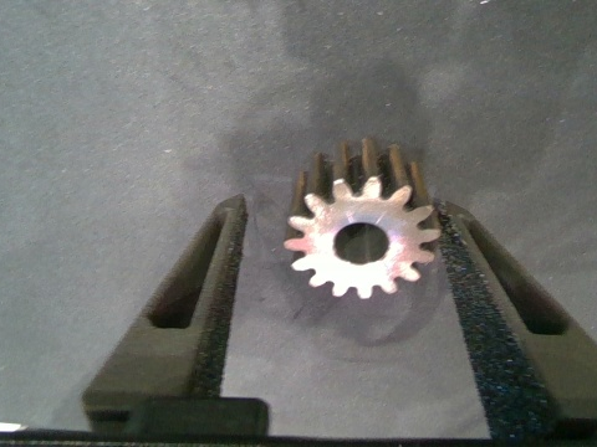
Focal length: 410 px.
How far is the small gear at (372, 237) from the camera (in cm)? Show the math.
True size ≈ 3.4 cm
Endpoints: (300, 231), (426, 242)
Size in pixels = √((426 − 300)² + (242 − 231)²) = 126 px
Depth = focal length × true size / size in pixels = 410 × 3.4 / 126 = 11.1 cm
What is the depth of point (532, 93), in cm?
10.9
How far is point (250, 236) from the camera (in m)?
0.14
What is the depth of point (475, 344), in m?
0.10
